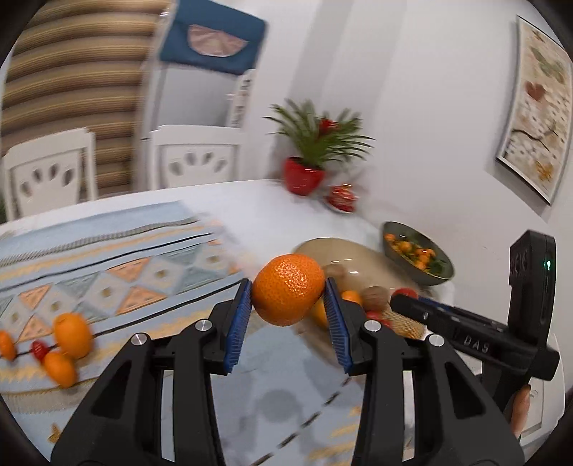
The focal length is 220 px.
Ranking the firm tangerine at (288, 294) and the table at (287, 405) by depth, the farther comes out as the table.
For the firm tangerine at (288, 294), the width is 3 centimetres.
